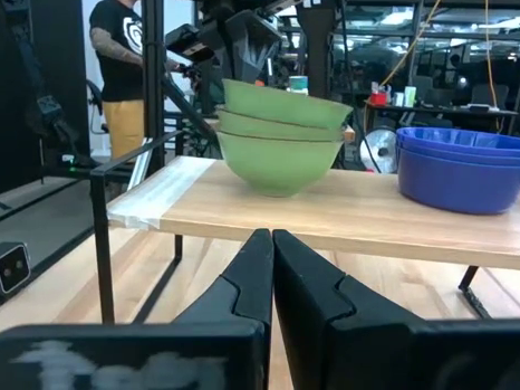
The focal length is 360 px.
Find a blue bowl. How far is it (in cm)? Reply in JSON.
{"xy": [451, 184], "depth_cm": 29.6}
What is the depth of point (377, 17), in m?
3.099
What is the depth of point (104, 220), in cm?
28.0
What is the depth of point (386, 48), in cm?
314.5
